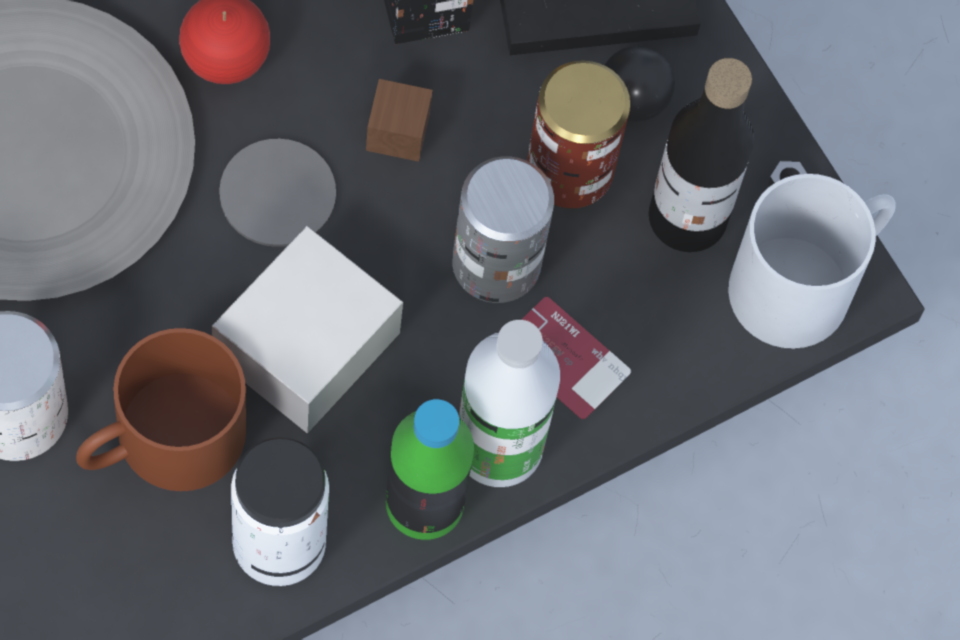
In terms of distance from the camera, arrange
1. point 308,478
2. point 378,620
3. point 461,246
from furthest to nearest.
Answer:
point 378,620, point 461,246, point 308,478

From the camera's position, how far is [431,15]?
2.413 meters

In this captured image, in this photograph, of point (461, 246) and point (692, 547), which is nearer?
point (461, 246)

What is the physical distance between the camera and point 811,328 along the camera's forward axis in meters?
2.336

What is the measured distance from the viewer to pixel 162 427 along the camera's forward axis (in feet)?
7.582

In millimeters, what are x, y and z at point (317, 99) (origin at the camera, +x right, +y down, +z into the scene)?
(-123, -167, 2422)

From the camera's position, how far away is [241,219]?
2.377m

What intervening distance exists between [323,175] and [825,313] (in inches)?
15.30

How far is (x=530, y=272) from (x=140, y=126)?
317 millimetres

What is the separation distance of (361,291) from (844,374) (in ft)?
2.827

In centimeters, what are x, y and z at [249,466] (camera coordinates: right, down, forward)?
(-15.5, 9.9, 216.0)

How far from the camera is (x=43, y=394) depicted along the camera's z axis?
7.238 ft

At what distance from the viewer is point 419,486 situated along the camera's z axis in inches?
86.36

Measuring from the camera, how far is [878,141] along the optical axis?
123.51 inches

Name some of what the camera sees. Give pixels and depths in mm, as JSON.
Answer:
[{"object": "card", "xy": [577, 359], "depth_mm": 2355}, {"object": "bottle", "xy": [429, 471], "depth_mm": 2178}]

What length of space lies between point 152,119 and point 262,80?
91 millimetres

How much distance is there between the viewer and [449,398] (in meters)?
2.338

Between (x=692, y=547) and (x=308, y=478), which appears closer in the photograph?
(x=308, y=478)
